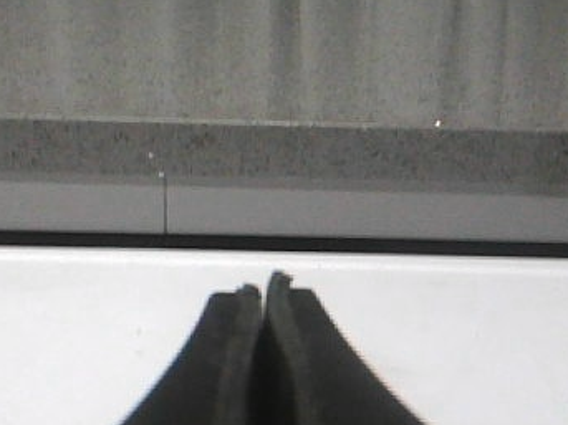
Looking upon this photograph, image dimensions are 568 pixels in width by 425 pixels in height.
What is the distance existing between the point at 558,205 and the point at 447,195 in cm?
7.5

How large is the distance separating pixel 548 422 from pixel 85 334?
0.815 feet

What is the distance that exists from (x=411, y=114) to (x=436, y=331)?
14.2 cm

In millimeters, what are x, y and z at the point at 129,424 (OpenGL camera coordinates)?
(-16, -21, -83)

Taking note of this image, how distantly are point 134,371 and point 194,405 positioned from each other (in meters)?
0.361

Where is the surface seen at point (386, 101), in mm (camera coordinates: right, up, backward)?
(70, 76, -554)

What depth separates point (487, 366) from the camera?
450 mm

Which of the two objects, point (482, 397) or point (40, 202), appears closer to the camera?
point (482, 397)

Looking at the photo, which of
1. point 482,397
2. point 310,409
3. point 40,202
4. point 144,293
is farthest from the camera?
point 40,202

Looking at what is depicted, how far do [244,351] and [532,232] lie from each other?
49.2cm

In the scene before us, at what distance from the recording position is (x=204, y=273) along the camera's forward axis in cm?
52.5

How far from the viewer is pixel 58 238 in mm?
560

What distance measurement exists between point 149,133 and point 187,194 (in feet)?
0.181

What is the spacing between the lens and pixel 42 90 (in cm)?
55.1

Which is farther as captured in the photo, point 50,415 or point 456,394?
point 456,394

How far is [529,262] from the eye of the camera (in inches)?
21.92

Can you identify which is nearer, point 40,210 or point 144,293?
point 144,293

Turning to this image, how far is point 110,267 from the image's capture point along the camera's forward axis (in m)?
0.529

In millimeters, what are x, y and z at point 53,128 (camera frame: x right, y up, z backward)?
(-145, 53, -505)

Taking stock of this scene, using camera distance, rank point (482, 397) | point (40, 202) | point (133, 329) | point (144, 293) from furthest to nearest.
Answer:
point (40, 202)
point (144, 293)
point (133, 329)
point (482, 397)

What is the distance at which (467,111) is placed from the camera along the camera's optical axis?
0.541m

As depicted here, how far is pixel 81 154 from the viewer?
1.684 feet

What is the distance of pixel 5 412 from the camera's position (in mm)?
401
